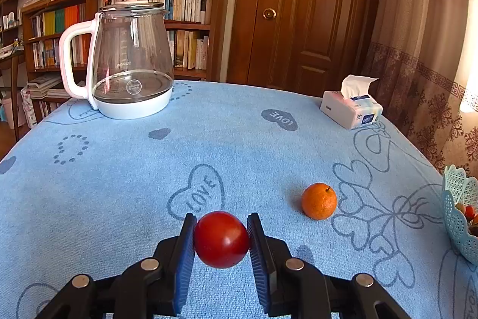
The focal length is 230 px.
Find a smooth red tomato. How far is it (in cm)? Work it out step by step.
Pixel: (221, 238)
Edge pixels: (200, 259), (239, 220)
Size in pixels = √((239 − 200)² + (259 − 220)²) = 55 px
True size ≈ 2.6 cm
Distance = focal length × true size ÷ size in pixels = 230 × 2.6 ÷ 55 = 10.9 cm
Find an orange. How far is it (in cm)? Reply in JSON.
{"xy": [319, 200], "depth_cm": 21.9}
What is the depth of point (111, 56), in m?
0.311
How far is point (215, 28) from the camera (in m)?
1.054
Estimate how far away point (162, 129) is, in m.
0.334
